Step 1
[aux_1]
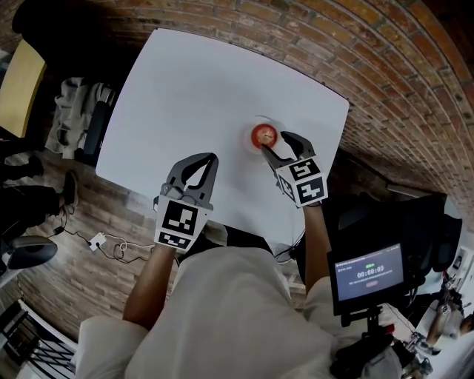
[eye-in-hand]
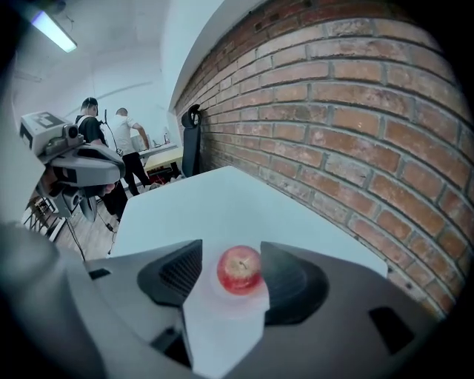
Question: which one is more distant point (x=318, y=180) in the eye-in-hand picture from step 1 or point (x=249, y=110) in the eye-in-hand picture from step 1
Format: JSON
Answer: {"estimate": "point (x=249, y=110) in the eye-in-hand picture from step 1"}

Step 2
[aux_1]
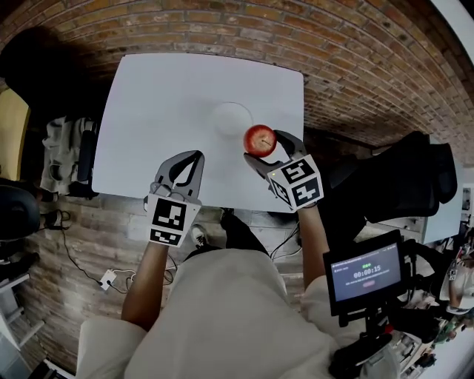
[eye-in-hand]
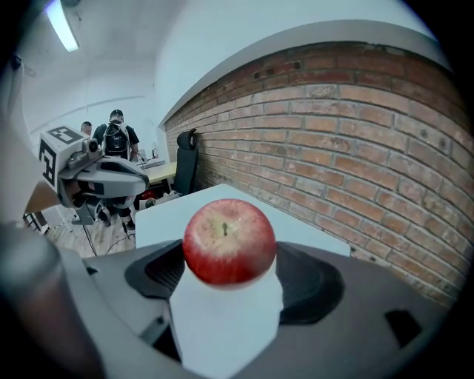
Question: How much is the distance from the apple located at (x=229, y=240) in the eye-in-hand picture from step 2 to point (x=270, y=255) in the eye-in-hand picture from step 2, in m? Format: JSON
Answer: {"estimate_m": 0.034}

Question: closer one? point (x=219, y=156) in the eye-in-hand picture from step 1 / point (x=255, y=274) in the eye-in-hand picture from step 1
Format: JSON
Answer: {"estimate": "point (x=255, y=274) in the eye-in-hand picture from step 1"}

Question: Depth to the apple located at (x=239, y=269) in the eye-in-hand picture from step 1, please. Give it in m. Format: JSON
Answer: {"estimate_m": 0.136}

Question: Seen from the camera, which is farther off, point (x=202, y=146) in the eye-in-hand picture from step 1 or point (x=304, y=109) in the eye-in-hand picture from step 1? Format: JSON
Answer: {"estimate": "point (x=202, y=146) in the eye-in-hand picture from step 1"}

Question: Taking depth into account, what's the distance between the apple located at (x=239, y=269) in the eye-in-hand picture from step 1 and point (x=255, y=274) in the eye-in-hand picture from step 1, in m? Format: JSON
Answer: {"estimate_m": 0.023}

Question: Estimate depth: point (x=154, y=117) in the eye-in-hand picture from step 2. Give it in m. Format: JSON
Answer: {"estimate_m": 1.753}

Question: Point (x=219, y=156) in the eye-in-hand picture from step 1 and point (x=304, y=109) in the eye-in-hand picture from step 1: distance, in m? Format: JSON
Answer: {"estimate_m": 0.633}

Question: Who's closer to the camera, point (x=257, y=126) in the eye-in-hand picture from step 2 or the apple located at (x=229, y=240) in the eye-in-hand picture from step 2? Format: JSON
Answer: {"estimate": "apple located at (x=229, y=240) in the eye-in-hand picture from step 2"}

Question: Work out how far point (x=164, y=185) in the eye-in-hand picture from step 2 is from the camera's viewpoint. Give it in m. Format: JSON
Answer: {"estimate_m": 1.242}

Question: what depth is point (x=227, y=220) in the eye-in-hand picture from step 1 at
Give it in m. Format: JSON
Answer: {"estimate_m": 0.326}

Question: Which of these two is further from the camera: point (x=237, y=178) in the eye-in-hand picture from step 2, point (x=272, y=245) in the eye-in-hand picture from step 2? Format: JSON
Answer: {"estimate": "point (x=237, y=178) in the eye-in-hand picture from step 2"}

